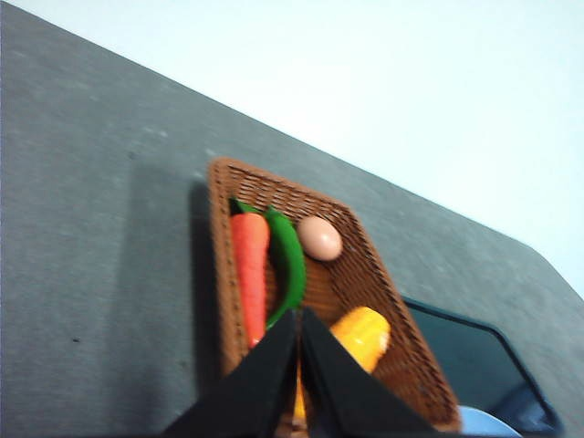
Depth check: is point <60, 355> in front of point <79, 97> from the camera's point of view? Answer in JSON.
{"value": true}
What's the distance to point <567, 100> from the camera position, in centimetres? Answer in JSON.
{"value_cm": 88.5}
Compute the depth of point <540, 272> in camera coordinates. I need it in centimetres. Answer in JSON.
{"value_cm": 100.9}
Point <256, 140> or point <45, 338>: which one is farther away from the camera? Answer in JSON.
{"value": "point <256, 140>"}
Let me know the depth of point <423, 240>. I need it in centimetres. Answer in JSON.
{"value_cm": 75.9}
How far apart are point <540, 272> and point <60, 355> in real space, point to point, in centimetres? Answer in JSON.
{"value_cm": 104.7}
